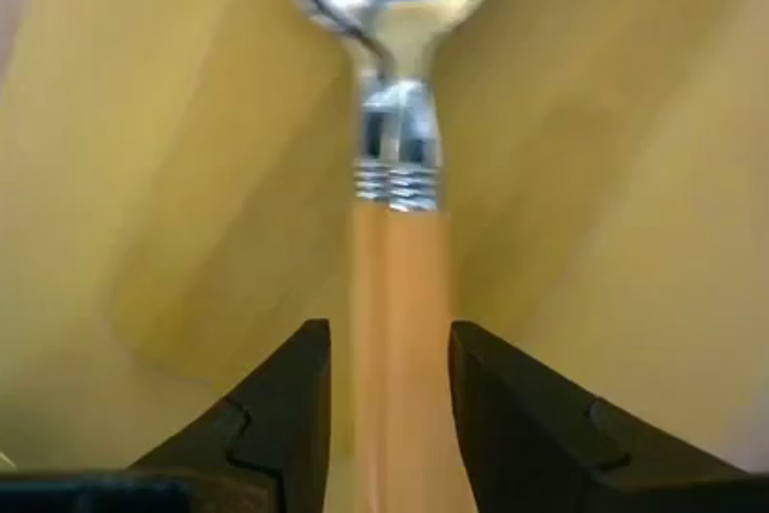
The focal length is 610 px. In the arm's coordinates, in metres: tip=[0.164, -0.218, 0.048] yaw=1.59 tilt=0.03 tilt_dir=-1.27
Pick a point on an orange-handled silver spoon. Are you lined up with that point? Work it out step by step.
Orange-handled silver spoon: pixel (399, 178)
Going straight down, the gripper lands at: (388, 302)
Error right in the image ≈ 0.002 m
Error up in the image ≈ 0.024 m
Image right, in the arm's axes = (cos(yaw), sin(yaw)) = (cos(1.59), sin(1.59)) = (-0.019, 1.000)
Image up, in the arm's axes = (-sin(yaw), cos(yaw)) = (-1.000, -0.019)
Move = error right × image right + error up × image up = 0.002 × (-0.019, 1.000) + 0.024 × (-1.000, -0.019) = (-0.024, 0.002) m
New position = tip + move = (0.164, -0.218) + (-0.024, 0.002) = (0.140, -0.216) m
Distance to move = √((-0.024)² + 0.002²) = 0.024 m
Lined up (within 0.02 m)? 0.024 ≥ 0.02, so no
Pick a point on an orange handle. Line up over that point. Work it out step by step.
Orange handle: pixel (401, 364)
Going straight down, the gripper lands at: (388, 302)
Error right in the image ≈ 0.003 m
Error up in the image ≈ -0.013 m
Image right, in the arm's axes = (cos(yaw), sin(yaw)) = (cos(1.59), sin(1.59)) = (-0.019, 1.000)
Image up, in the arm's axes = (-sin(yaw), cos(yaw)) = (-1.000, -0.019)
Move = error right × image right + error up × image up = 0.003 × (-0.019, 1.000) + (-0.013) × (-1.000, -0.019) = (0.013, 0.003) m
New position = tip + move = (0.164, -0.218) + (0.013, 0.003) = (0.177, -0.215) m
Distance to move = √(0.013² + 0.003²) = 0.013 m
Lined up already (within 0.02 m)? 0.013 < 0.02, so yes
